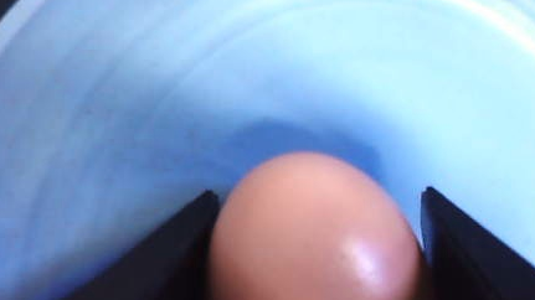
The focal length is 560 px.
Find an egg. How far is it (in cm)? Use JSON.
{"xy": [319, 280], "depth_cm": 9.5}
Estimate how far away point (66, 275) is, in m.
0.124
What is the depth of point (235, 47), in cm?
14.0
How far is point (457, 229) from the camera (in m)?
0.104
